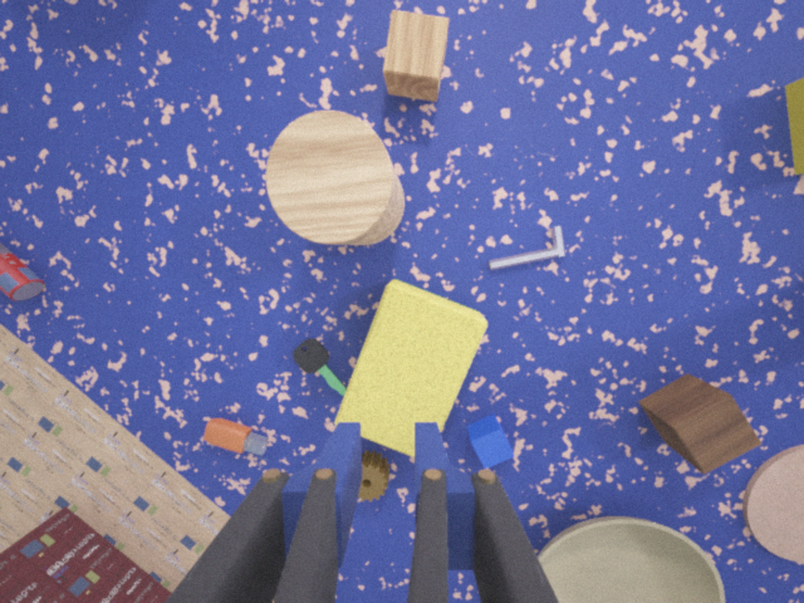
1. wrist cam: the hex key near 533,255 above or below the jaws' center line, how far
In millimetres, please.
up: 75 millimeters
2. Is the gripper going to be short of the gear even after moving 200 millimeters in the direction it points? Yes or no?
no
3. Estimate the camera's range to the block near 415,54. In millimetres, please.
about 201 millimeters
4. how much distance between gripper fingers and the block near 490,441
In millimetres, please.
about 127 millimeters
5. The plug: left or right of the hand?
left
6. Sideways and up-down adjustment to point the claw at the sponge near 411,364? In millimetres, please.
right: 9 millimeters, up: 7 millimeters
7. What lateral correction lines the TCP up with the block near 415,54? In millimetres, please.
right: 11 millimeters
